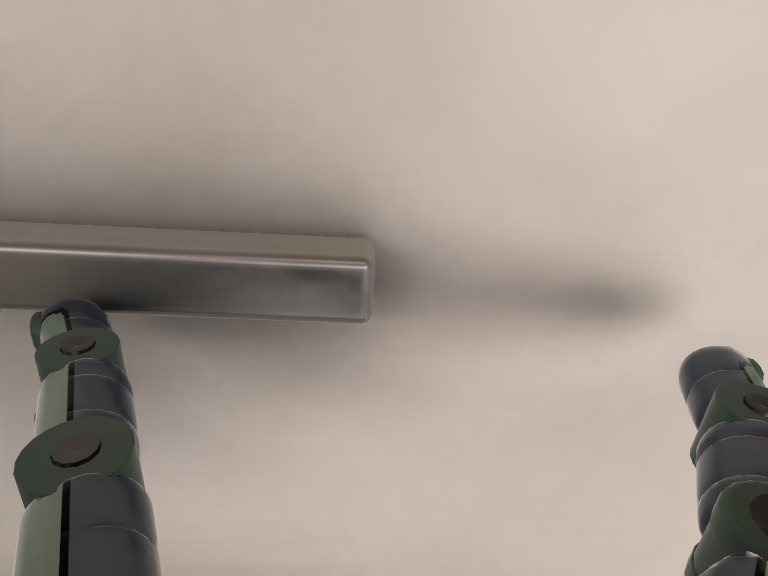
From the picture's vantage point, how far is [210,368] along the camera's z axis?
0.368ft

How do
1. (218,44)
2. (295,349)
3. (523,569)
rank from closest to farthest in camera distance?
(218,44)
(295,349)
(523,569)

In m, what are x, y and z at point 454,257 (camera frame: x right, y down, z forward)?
(0.014, -0.006, 0.104)

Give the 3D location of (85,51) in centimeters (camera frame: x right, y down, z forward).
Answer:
(-4.9, -3.9, 8.9)

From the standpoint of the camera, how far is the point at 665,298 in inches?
4.28

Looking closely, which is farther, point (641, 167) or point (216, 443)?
point (216, 443)

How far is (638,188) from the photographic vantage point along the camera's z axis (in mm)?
100

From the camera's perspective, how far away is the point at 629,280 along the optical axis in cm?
10.7

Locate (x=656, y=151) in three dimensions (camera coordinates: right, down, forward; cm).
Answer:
(4.9, -2.5, 9.7)

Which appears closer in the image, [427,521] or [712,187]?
[712,187]

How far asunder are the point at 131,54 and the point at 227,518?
0.101 metres

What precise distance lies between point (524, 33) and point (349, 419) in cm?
8.3

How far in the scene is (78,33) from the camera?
88 mm

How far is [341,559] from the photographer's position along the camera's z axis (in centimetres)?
13.4

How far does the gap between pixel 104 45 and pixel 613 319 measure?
10.6cm

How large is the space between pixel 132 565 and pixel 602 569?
128 millimetres

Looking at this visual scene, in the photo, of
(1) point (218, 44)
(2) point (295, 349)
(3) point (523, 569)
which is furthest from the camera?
(3) point (523, 569)

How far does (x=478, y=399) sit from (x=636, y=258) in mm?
43

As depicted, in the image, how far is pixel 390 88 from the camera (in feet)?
0.303

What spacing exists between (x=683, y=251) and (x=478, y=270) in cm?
4.0

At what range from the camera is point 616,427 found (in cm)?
12.1

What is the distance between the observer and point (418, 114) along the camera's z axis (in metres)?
0.094
